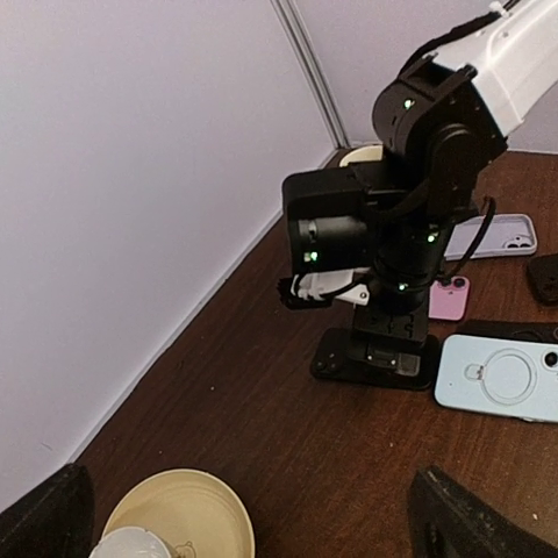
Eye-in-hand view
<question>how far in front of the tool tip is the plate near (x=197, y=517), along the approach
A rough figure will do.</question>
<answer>approximately 18 centimeters</answer>
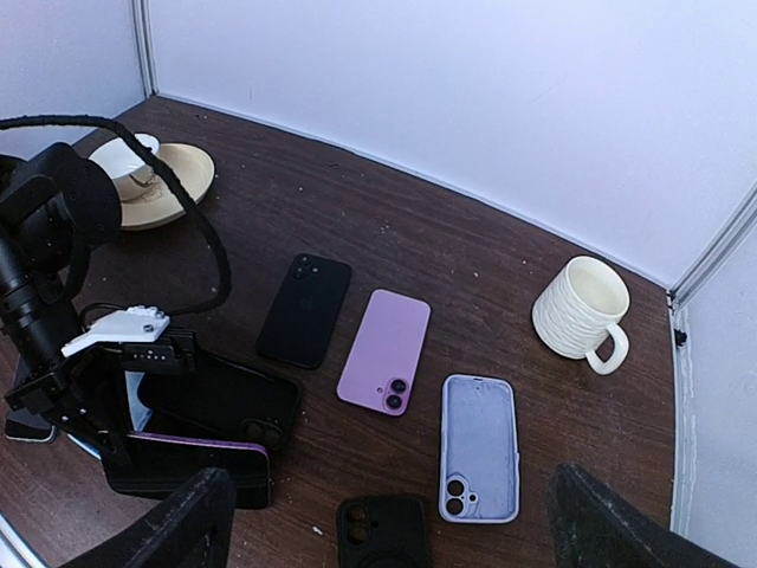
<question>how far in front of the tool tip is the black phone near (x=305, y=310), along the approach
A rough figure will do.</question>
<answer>approximately 32 centimeters</answer>
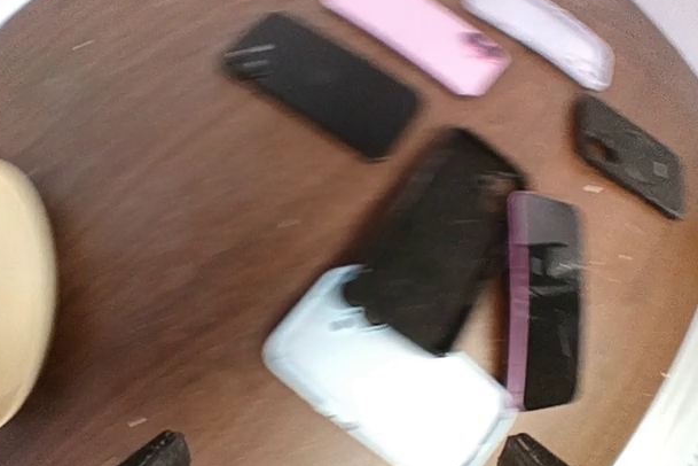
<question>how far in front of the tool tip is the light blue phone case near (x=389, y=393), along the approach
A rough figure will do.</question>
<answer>approximately 11 centimeters</answer>
